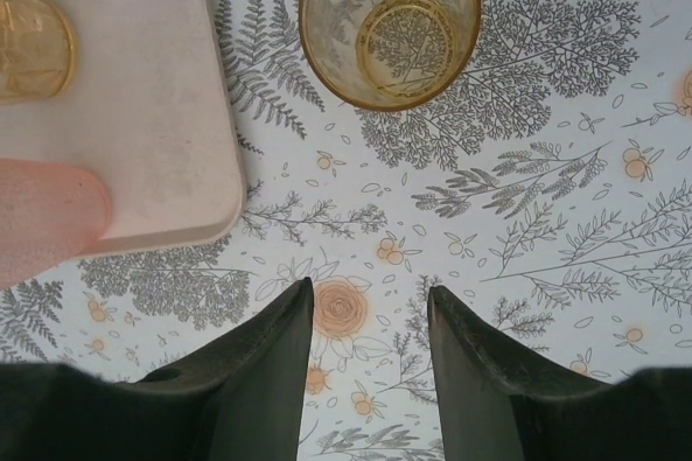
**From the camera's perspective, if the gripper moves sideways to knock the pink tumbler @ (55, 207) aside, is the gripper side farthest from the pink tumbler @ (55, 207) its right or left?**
Right

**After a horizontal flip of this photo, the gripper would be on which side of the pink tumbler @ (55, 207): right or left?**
Left

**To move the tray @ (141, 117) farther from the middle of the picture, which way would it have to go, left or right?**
Left

